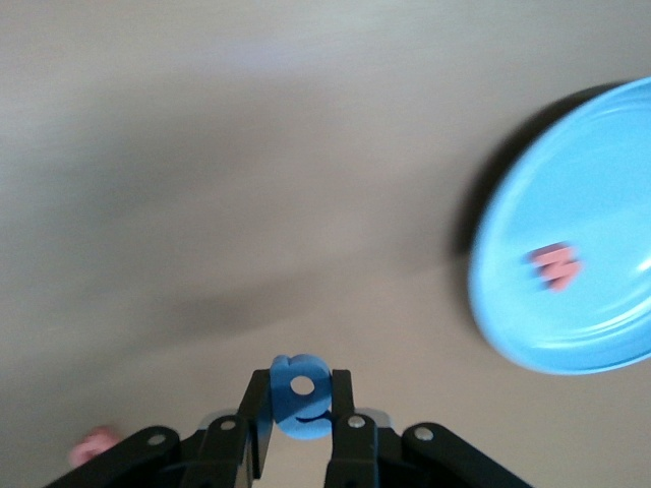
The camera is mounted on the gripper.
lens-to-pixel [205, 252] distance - 0.236 m
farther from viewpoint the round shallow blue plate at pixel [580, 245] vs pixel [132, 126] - the round shallow blue plate at pixel [580, 245]
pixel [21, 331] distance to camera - 0.244 m
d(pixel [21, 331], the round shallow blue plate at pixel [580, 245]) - 0.363 m
